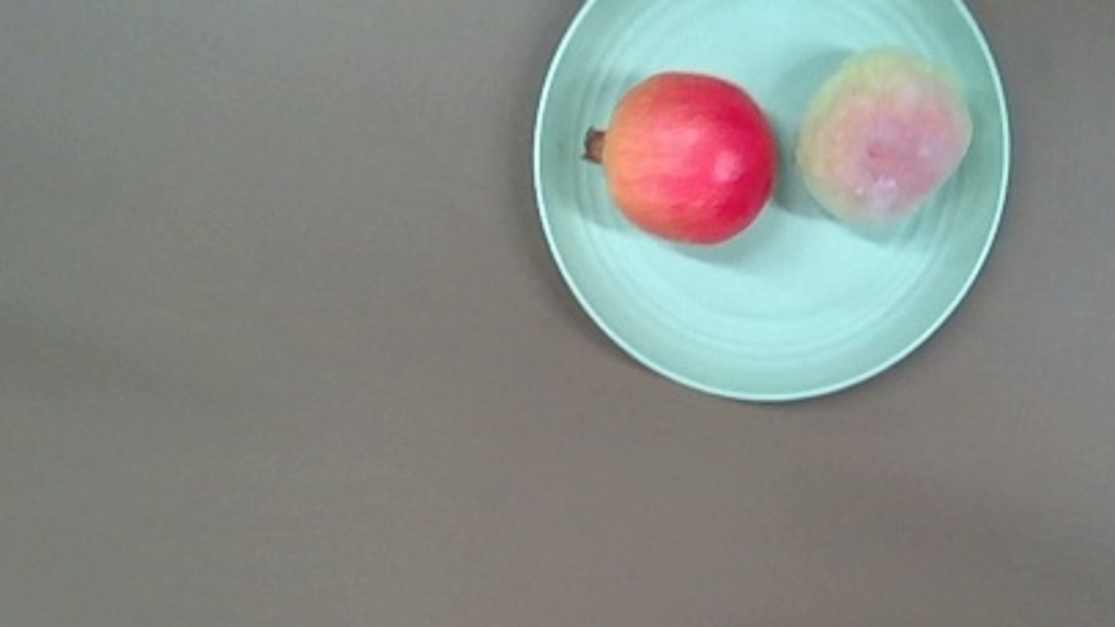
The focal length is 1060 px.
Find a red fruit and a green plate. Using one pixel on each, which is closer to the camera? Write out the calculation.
Red fruit: pixel (694, 154), depth: about 44.6 cm
Green plate: pixel (762, 338), depth: about 54.3 cm
Compare the depths: 44.6 < 54.3
Closer to the camera: red fruit
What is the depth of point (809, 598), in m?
0.589
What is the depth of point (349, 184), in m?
0.531
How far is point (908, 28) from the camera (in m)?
0.501
